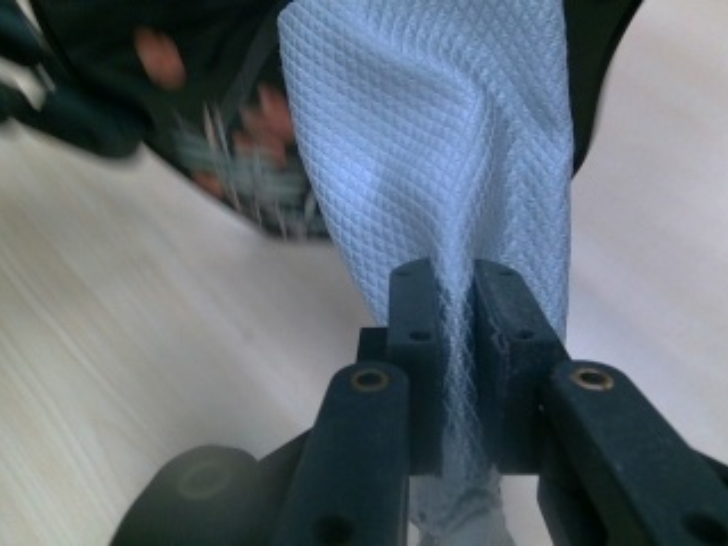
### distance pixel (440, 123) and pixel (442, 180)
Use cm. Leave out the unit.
1.3

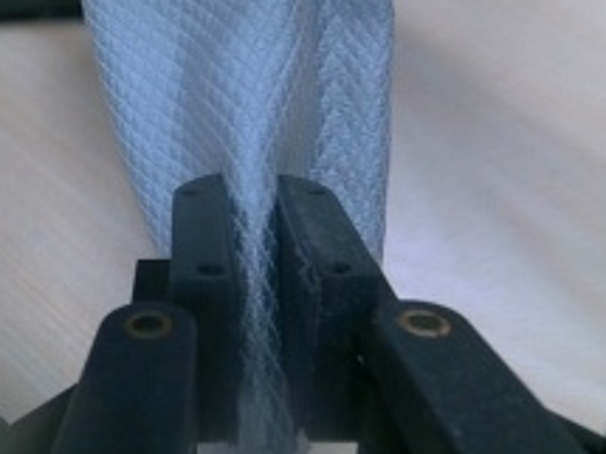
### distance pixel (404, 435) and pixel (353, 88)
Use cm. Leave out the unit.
6.4

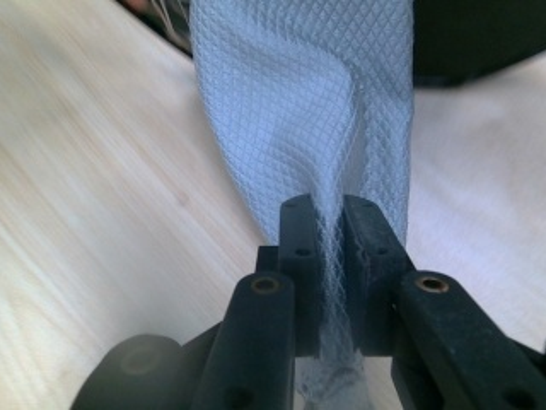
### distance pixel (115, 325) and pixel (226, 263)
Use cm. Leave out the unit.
5.1

